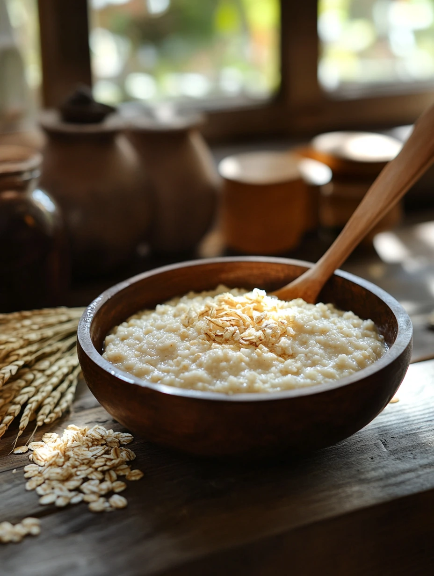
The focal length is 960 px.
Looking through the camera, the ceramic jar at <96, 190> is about 0.708 m away.
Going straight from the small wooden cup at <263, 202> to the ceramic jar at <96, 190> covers 0.139 m.
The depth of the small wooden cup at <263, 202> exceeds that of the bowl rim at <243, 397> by 0.299 m.
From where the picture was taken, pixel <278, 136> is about 0.999 m away.
